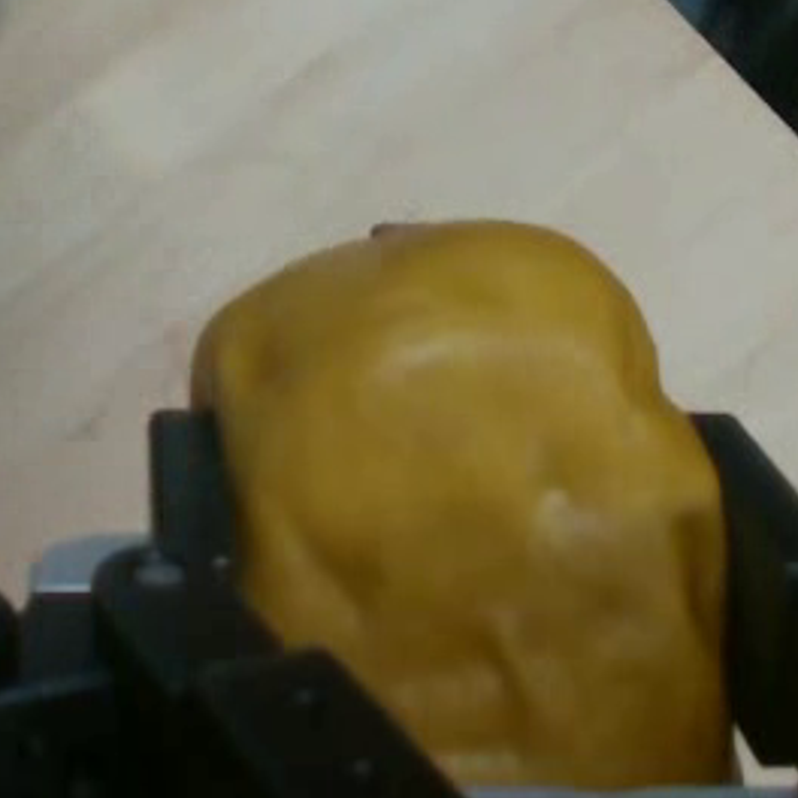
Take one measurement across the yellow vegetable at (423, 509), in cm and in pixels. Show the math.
True span ≈ 4.2 cm
Opposite edges: (235, 517), (722, 498)
Span in the image = √((722 − 235)² + (517 − 498)²) = 487 px
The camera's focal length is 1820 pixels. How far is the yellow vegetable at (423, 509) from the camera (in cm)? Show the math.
Distance from the camera = focal length × true span ÷ span in the image = 1820 × 4.2 ÷ 487 = 15.7 cm
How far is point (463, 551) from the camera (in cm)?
15.6
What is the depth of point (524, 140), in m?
0.36
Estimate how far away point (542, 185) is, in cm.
35.7
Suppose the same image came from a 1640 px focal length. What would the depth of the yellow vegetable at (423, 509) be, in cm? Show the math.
Distance from the camera = focal length × true span ÷ span in the image = 1640 × 4.2 ÷ 487 = 14.1 cm
